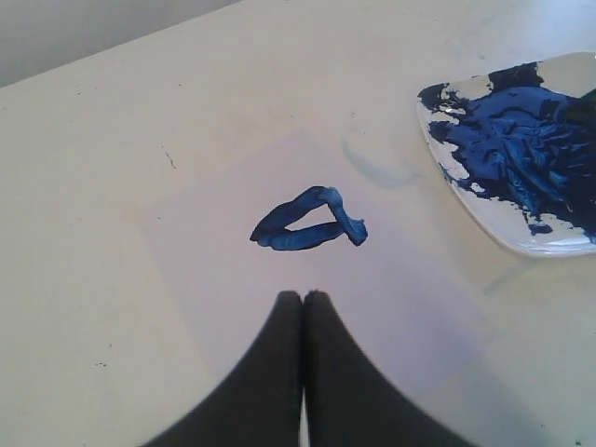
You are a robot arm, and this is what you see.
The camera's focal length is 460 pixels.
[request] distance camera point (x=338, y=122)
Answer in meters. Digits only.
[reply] 0.523
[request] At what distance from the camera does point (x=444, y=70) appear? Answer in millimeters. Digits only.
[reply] 568
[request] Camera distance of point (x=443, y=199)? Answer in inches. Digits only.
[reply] 17.5
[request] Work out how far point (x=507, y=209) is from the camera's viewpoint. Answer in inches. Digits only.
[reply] 16.6
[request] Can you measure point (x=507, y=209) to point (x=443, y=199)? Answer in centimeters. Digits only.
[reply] 5.6
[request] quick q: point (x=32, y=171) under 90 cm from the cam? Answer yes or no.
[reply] yes
